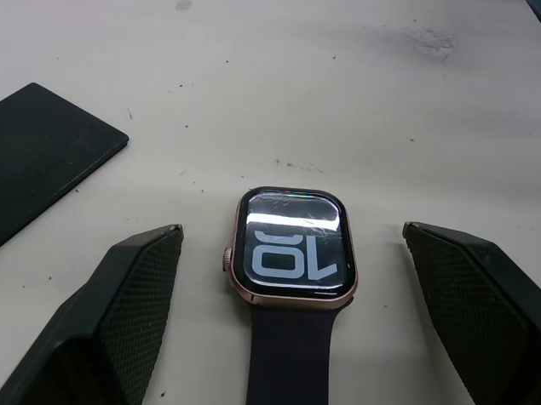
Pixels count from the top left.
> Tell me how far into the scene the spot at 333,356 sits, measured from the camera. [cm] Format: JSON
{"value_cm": 9.4}
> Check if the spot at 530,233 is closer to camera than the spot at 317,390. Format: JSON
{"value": false}
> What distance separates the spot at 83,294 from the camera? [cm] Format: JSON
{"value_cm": 6.1}
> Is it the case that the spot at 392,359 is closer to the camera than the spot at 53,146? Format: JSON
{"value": true}
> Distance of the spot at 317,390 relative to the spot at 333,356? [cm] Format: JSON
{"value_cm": 2.0}
